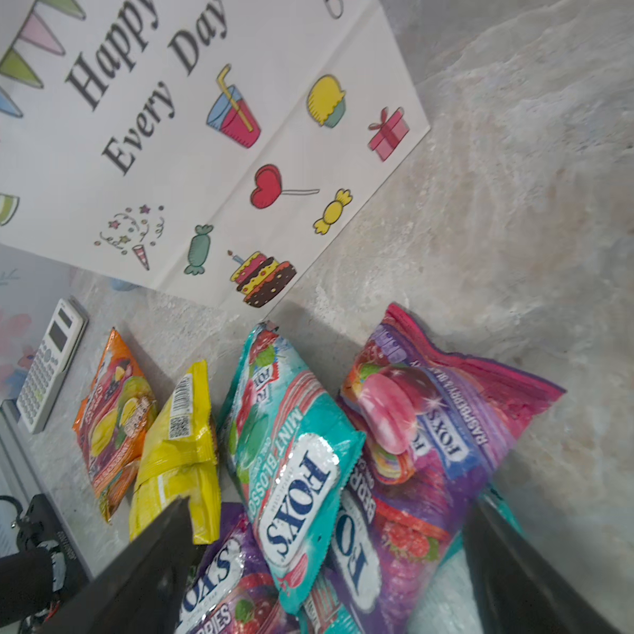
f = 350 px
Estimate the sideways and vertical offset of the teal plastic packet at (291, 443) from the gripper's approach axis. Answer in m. 0.029 m left and 0.082 m down.
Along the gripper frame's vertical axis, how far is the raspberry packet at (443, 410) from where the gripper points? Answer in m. 0.033 m down.
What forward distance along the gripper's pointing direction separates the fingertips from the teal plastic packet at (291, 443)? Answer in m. 0.108 m.
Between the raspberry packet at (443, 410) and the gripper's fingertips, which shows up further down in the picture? The gripper's fingertips.
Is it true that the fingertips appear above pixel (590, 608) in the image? Yes.
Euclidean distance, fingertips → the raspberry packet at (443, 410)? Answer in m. roughly 0.102 m
